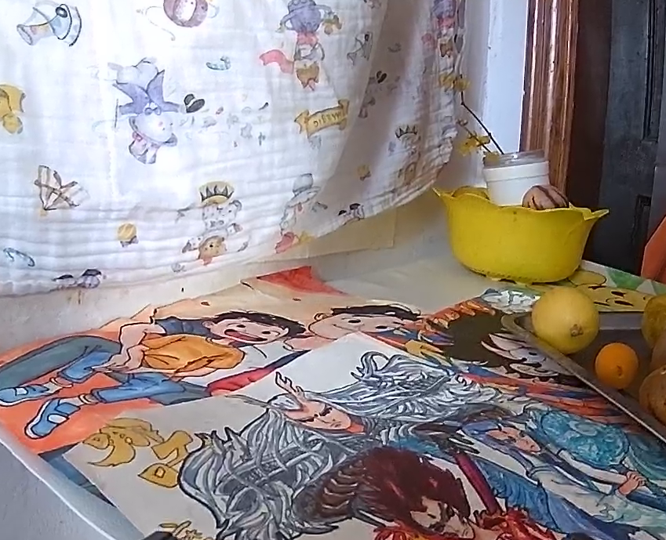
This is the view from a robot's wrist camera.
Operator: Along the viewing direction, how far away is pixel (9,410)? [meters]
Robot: Pixel (9,410) sits about 0.286 m away.
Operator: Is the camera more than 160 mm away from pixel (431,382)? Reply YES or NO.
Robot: YES
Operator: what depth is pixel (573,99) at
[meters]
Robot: Pixel (573,99) sits about 0.777 m away.
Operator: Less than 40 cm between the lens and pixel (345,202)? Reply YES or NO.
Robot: NO
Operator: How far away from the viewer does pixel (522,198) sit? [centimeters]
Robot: 66.0 cm or so.
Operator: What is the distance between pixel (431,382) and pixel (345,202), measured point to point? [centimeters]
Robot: Roughly 28.8 cm in a straight line.
